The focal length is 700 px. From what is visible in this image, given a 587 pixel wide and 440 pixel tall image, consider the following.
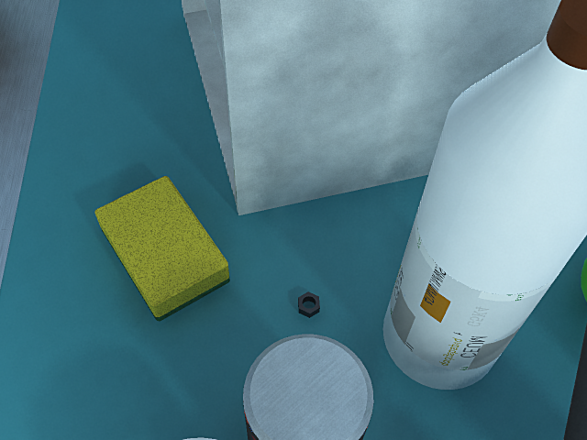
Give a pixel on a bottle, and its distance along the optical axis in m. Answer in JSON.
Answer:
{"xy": [511, 196], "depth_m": 0.314}

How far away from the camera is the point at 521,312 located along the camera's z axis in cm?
40.7

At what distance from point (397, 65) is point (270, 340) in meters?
0.221

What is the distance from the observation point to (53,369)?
1.685ft

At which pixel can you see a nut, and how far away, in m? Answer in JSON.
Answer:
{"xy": [308, 298], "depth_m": 0.543}

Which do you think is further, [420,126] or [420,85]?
[420,126]

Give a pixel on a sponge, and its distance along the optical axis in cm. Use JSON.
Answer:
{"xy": [163, 247], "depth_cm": 53.6}

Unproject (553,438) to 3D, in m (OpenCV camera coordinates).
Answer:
(0.183, 0.154, 0.494)

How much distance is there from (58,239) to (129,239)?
7.3 centimetres

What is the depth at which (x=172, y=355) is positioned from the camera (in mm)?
521

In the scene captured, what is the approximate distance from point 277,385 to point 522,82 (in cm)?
21.0

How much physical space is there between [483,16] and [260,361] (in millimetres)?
268

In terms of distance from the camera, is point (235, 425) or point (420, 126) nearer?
point (235, 425)

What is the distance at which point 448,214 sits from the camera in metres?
0.354

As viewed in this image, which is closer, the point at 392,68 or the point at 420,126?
the point at 392,68

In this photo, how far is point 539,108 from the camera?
29.4cm

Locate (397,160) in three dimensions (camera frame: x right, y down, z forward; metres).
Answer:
(0.086, -0.049, 0.584)

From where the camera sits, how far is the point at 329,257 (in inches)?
22.38

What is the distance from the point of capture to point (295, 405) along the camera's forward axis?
15.40 inches

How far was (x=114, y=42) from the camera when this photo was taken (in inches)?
27.31
